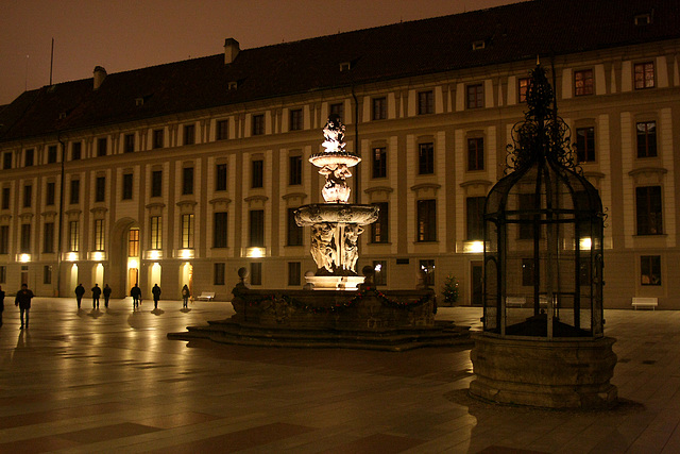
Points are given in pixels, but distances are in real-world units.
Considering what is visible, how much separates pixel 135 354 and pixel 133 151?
3640 cm

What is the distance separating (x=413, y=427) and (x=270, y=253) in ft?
115

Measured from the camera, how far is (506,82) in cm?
3597

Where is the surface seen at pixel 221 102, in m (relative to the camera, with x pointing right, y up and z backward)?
(-7.51, 7.88, -44.31)

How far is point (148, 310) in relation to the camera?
104 ft

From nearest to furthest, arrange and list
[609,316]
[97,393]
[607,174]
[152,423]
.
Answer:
[152,423]
[97,393]
[609,316]
[607,174]

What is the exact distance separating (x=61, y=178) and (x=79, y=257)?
6184 millimetres

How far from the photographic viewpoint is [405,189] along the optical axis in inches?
1503

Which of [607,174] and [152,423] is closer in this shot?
[152,423]

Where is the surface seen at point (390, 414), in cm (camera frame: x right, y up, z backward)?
(56, -206, -771)

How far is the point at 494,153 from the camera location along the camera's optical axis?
3581 cm

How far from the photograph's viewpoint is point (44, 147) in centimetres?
5191

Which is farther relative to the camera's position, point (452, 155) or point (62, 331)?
point (452, 155)

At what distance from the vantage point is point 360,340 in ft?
49.0

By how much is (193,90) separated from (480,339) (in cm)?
4211

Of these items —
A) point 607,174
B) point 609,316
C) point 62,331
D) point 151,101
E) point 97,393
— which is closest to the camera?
point 97,393

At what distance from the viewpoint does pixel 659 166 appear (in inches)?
1273

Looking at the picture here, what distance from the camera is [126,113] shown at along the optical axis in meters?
49.0

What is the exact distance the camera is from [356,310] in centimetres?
1585

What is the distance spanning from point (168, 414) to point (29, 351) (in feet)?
26.0

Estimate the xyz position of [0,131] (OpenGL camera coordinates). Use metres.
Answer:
(-26.89, 7.57, -55.34)

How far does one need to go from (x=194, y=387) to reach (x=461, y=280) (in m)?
28.0

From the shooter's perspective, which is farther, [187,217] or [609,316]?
[187,217]
